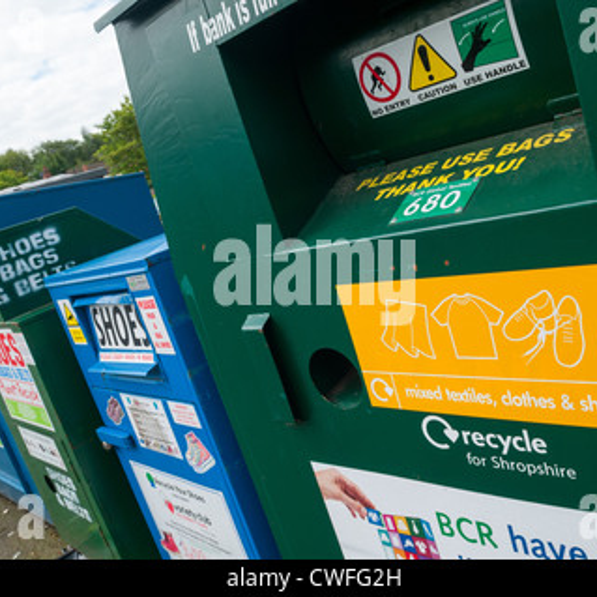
| which nearer the bin lid at 115,262 vs the yellow label at 506,347 | The yellow label |
| the blue recycling bank at 161,403 depth | 253 centimetres |
| measured depth of point 558,489 | 157 centimetres |
| z offset point 21,257 from point 459,334 | 154 centimetres |
| point 521,422 distance from viewpoint | 158 centimetres |
| direct distance the blue recycling bank at 161,403–the bin lid at 115,262 | 52 centimetres |
